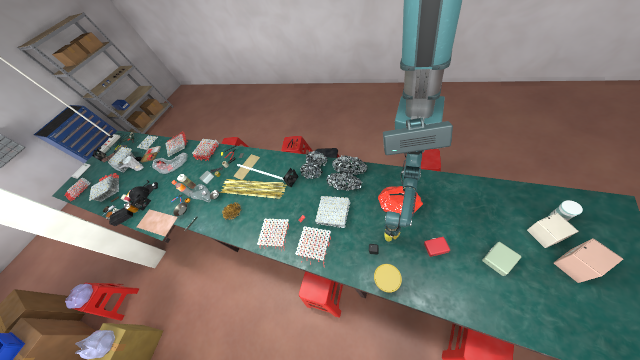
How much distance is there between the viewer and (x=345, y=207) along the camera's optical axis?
5.537 feet

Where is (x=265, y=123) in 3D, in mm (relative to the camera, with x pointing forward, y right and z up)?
(3804, -899, 932)

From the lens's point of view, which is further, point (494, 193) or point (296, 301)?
point (296, 301)

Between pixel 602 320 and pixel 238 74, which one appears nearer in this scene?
pixel 602 320

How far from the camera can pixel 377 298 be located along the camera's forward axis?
2023 mm

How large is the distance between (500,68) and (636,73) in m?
1.247

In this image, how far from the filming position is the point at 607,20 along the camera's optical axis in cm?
223.7

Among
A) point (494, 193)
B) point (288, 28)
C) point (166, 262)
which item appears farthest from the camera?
point (288, 28)

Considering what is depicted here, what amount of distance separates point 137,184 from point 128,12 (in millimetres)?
3776

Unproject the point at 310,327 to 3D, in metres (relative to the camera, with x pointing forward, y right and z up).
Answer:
(2.032, -0.084, -1.300)

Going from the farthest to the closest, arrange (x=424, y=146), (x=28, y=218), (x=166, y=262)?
(x=166, y=262) > (x=28, y=218) > (x=424, y=146)

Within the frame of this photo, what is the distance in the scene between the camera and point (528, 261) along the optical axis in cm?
128.0

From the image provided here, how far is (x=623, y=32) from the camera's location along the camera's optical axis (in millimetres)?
2267

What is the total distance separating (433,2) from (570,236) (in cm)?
152.2

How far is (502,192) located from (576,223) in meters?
0.372

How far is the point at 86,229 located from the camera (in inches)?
84.26

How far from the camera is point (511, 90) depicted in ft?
9.495

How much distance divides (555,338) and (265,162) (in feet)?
7.221

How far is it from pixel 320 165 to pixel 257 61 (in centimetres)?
307.8

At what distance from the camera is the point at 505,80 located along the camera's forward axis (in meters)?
2.989

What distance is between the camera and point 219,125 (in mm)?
4112

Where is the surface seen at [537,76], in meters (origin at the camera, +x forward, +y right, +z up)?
(2.829, 2.669, 1.270)

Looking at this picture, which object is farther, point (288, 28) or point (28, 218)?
point (288, 28)
